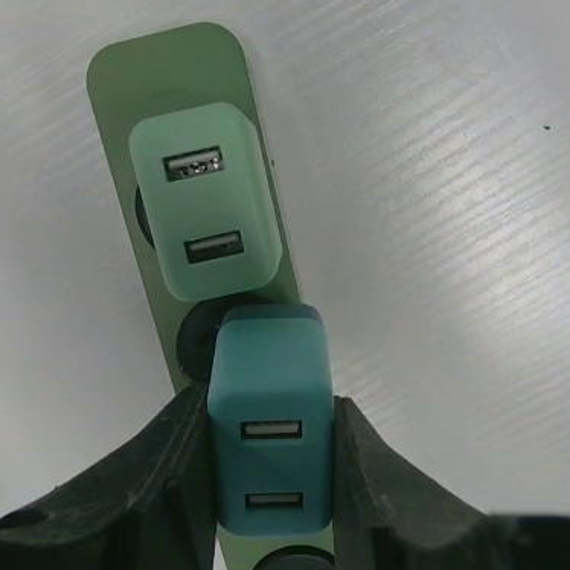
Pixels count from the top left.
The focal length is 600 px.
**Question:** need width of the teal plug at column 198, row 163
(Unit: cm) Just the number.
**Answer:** 2.6

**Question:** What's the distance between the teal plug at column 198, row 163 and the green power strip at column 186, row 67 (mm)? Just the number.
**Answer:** 56

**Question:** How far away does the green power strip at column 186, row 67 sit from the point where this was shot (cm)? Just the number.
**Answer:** 16.4

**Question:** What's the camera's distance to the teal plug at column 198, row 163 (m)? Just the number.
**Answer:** 0.125

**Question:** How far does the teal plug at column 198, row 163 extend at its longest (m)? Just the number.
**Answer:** 0.039

